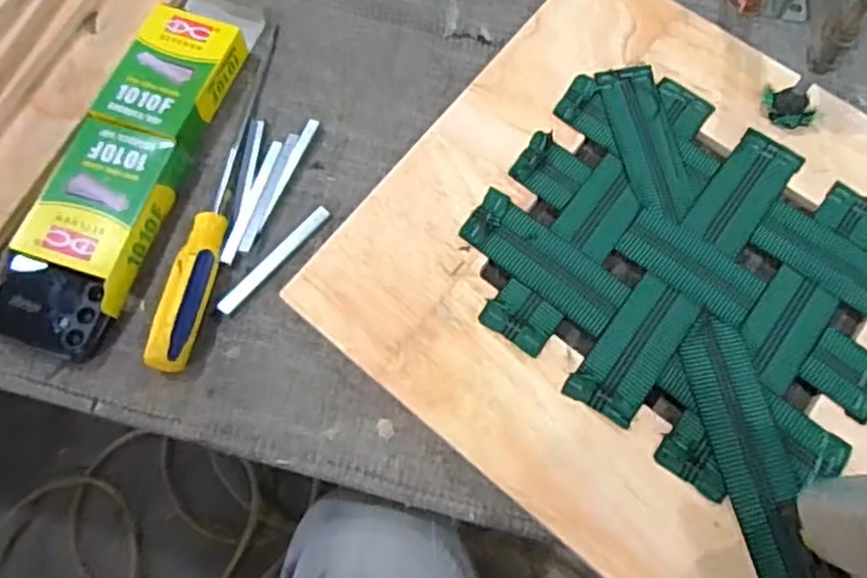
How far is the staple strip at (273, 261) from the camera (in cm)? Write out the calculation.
Edge pixels: (219, 314), (328, 210)
Real size ≈ 10.9 cm
Size in the image = sqrt((328 - 219)^2 + (314 - 210)^2) = 151 px
Focal length ≈ 710 px
Distance from the camera = focal length * real size / size in the image = 710 * 10.9 / 151 = 51.3 cm
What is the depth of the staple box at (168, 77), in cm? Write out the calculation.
Edge pixels: (205, 16), (139, 132)
Real size ≈ 10.6 cm
Size in the image = sqrt((205 - 139)^2 + (132 - 16)^2) = 133 px
Distance from the camera = focal length * real size / size in the image = 710 * 10.6 / 133 = 56.6 cm
